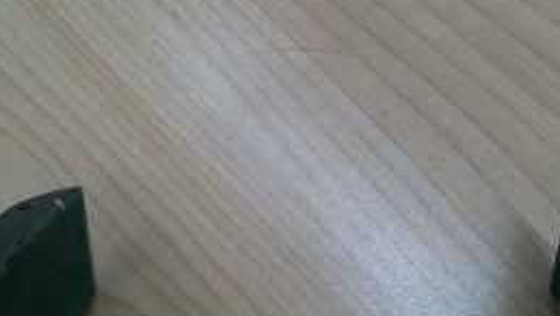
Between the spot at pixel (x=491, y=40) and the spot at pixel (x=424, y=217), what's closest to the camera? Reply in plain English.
I'd say the spot at pixel (x=424, y=217).
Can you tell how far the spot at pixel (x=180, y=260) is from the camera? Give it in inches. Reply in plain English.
Around 3.9 in.
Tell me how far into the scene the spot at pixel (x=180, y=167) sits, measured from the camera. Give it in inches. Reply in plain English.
Estimated at 4.2 in.
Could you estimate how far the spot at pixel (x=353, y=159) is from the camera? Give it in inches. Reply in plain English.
The camera is 4.2 in from the spot at pixel (x=353, y=159).
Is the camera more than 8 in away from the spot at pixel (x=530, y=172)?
no
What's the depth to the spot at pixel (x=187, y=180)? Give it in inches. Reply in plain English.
4.2 in, roughly.
